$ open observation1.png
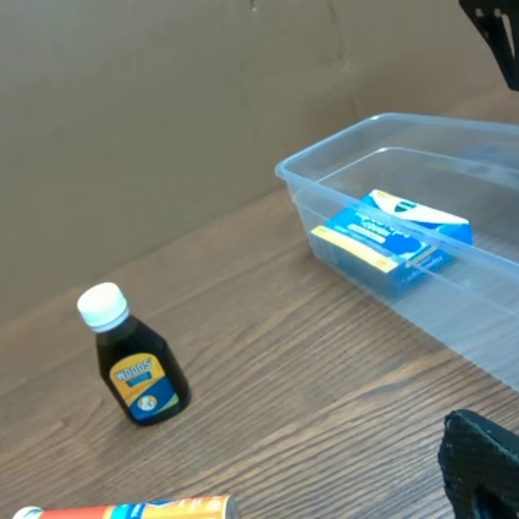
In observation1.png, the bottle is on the left.
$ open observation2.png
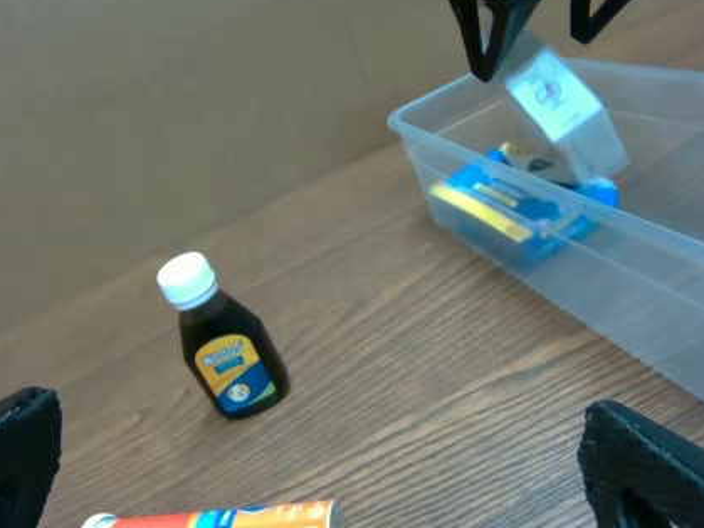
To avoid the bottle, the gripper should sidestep right.
